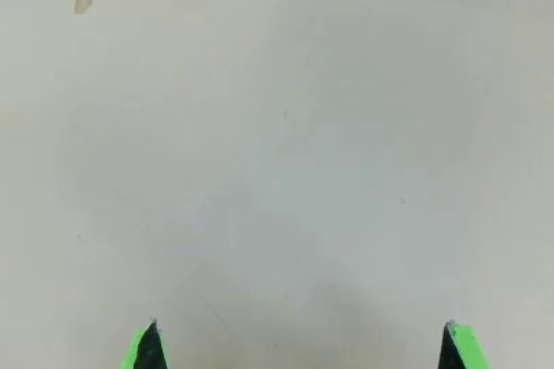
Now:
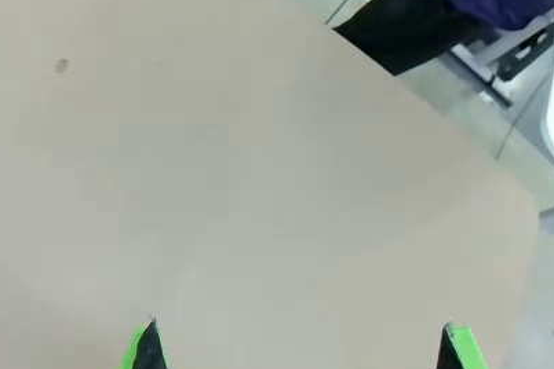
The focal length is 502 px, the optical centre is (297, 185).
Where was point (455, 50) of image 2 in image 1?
out of view
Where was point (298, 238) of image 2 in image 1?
[478, 310]
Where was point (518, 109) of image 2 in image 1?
out of view
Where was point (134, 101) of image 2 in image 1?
[201, 58]
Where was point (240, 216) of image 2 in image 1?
[382, 271]
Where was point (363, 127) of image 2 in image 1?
out of view
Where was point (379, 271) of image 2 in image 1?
out of view
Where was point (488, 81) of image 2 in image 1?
out of view
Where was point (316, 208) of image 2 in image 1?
[512, 255]
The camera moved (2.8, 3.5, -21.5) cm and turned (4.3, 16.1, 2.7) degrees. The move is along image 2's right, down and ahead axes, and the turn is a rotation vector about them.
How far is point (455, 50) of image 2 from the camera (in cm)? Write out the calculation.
Match in image 1: out of view, so can't triangulate
Depth ≈ 191.4 cm
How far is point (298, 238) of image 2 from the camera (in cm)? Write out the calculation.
Match in image 1: (478, 310)
Lens distortion: too large to triangulate
Depth ≈ 49.2 cm
